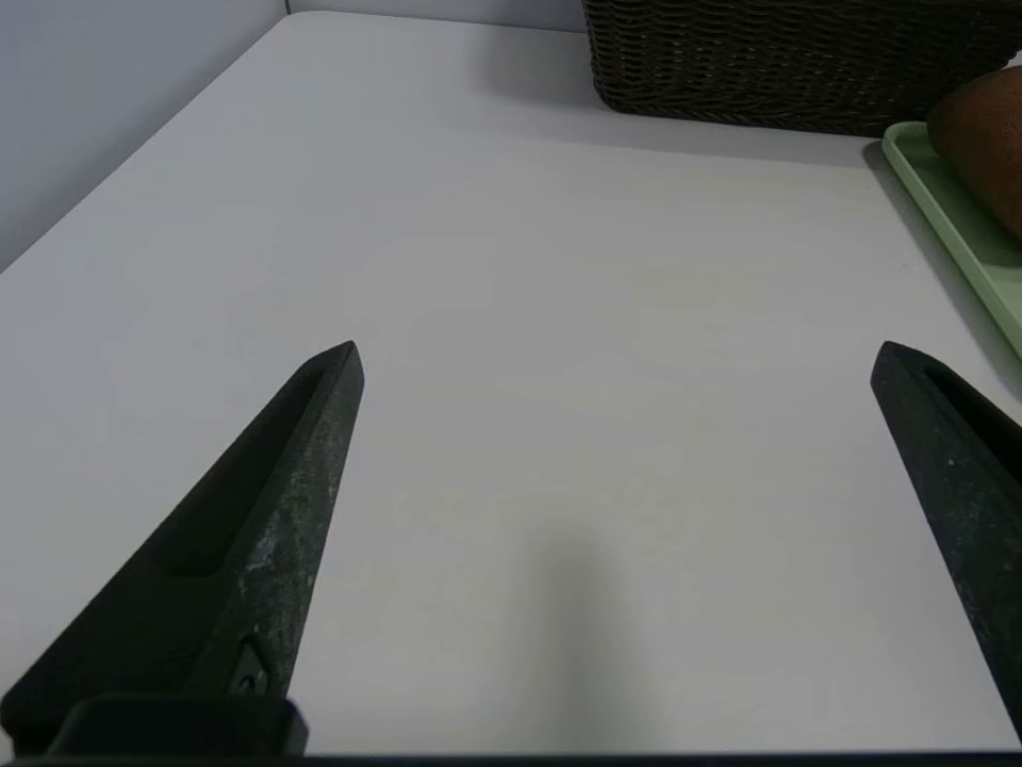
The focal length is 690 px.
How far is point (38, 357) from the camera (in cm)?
25.6
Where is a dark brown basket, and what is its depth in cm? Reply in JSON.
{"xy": [807, 65], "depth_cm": 40.3}
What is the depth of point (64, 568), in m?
0.197
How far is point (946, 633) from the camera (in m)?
0.200
